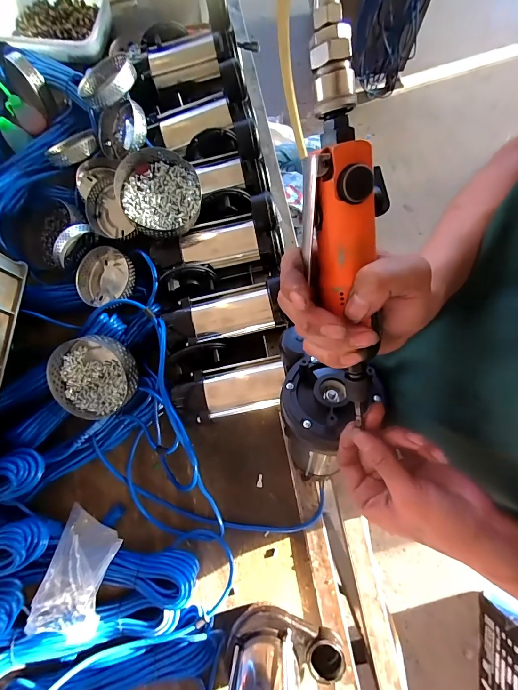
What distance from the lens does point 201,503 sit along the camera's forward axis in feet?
1.863

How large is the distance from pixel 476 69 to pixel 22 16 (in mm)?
2262

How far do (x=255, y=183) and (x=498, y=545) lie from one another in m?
0.579

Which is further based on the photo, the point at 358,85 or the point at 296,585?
the point at 358,85

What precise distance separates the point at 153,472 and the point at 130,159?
1.768 feet

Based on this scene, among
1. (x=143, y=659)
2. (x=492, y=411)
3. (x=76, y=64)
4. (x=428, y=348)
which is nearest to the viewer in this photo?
(x=492, y=411)

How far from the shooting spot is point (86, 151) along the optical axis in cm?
61.4

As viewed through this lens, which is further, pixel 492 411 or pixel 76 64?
pixel 76 64

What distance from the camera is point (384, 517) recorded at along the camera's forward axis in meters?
0.269

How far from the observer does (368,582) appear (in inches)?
20.94

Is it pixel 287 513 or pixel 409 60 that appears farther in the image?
pixel 409 60

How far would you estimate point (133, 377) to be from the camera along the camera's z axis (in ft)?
1.752

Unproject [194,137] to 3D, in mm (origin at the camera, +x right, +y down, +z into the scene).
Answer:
(-118, -380, 584)

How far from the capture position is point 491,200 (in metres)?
0.296

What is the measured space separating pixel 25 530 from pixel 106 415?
205mm

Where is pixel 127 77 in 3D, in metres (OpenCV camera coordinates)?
(-0.226, -0.459, 0.548)

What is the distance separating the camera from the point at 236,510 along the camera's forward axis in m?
0.558

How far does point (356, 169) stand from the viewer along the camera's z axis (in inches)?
6.77

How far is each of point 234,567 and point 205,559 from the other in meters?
0.057

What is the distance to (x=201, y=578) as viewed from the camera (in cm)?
55.4

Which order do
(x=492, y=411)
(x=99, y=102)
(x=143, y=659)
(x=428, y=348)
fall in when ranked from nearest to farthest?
(x=492, y=411), (x=428, y=348), (x=143, y=659), (x=99, y=102)

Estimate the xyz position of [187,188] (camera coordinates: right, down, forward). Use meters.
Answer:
(-0.124, -0.271, 0.553)

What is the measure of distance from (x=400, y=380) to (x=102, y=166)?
0.660 m
